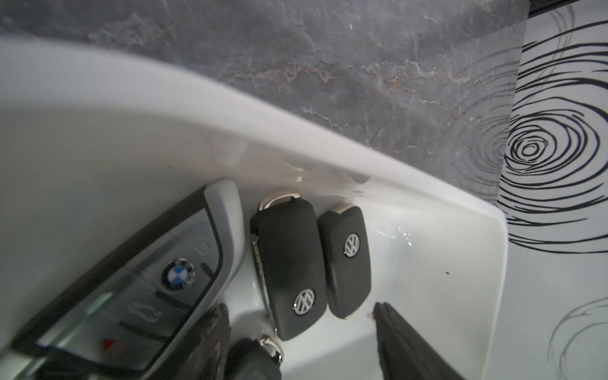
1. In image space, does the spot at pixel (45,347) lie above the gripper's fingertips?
no
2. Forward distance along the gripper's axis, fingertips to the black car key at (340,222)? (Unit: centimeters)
3.2
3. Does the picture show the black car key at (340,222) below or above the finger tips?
above
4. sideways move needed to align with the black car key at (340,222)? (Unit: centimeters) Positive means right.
2.1
